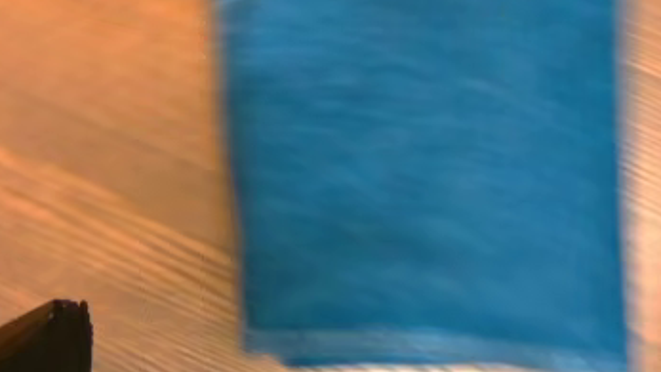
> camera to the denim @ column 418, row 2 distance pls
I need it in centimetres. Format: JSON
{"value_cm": 37.3}
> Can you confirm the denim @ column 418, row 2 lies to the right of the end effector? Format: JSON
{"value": true}
